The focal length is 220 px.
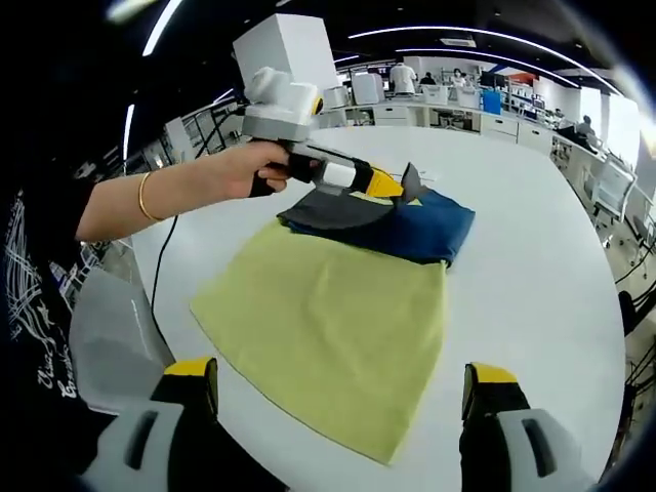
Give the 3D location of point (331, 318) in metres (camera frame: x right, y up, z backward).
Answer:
(-0.007, -0.063, -0.242)

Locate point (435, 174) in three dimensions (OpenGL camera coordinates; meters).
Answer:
(0.230, 0.209, -0.444)

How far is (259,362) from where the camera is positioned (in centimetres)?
21.6

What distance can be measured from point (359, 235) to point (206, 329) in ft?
0.893

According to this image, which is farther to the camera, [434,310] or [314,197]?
[314,197]

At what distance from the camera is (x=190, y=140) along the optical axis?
4366 mm

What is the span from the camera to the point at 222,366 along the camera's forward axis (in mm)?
217

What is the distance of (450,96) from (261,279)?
2.466m

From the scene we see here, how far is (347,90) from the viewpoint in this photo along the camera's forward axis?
1979 millimetres

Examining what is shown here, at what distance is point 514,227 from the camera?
278mm

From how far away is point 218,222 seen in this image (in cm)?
49.5

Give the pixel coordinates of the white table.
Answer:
(534,268)

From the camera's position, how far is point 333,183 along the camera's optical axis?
0.194 metres

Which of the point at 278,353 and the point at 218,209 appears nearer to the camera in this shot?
the point at 278,353

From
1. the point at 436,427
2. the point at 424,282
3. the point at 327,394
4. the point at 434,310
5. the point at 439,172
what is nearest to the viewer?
the point at 436,427

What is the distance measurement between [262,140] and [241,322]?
22.2 centimetres

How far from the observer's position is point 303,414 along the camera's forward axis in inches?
6.61

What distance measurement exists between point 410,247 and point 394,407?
205mm
